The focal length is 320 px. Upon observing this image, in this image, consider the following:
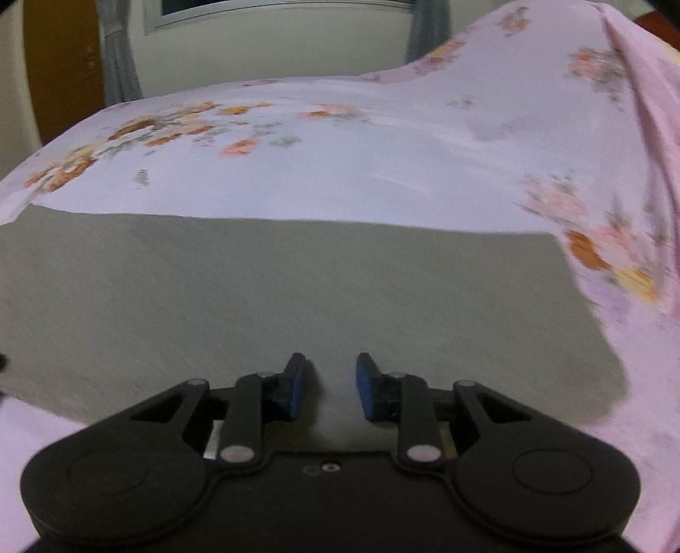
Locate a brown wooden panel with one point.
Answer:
(55, 64)

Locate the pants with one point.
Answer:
(297, 289)

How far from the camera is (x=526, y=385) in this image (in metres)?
0.15

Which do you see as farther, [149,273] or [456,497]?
[149,273]

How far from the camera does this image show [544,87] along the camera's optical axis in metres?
0.33

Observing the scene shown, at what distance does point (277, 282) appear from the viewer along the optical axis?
8.04 inches

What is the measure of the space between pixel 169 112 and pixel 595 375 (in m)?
0.96

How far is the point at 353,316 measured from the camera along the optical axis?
182mm

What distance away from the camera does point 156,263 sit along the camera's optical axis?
21.6 cm

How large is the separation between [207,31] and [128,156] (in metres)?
1.59

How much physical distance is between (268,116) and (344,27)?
145.2cm

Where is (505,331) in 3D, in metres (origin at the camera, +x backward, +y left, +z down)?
(-0.172, -0.105, 0.026)

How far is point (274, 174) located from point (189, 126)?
344 mm

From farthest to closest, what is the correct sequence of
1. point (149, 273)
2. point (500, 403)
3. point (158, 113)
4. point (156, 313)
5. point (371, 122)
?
point (158, 113)
point (371, 122)
point (149, 273)
point (156, 313)
point (500, 403)

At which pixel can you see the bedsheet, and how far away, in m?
(382,169), 0.337 m

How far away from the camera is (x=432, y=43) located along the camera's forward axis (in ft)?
4.34

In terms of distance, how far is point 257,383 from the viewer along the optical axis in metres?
0.09

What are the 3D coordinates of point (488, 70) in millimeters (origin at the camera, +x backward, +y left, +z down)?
(-449, -299, -423)

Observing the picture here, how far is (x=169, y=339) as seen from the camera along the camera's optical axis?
0.17 metres

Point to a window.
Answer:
[276, 0]

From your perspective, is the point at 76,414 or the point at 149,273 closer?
the point at 76,414
